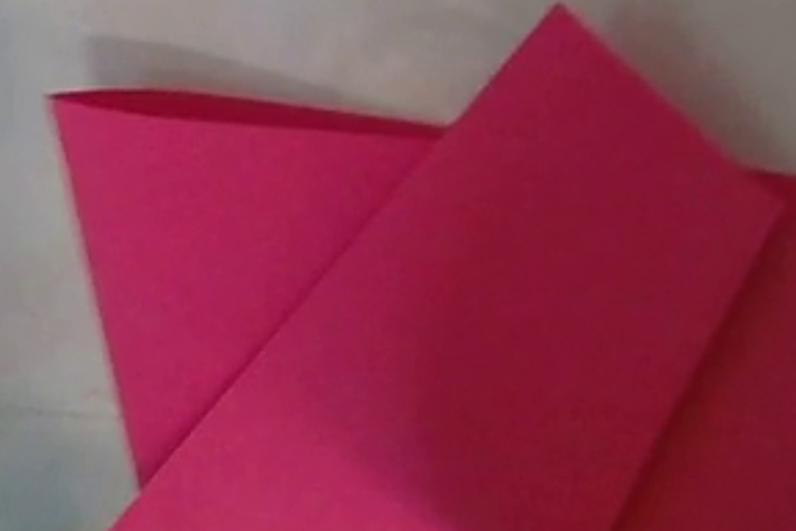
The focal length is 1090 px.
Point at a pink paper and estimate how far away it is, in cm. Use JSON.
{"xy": [449, 416], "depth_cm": 9.6}
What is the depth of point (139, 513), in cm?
13.4
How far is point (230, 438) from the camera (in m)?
0.118
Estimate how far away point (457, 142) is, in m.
0.087
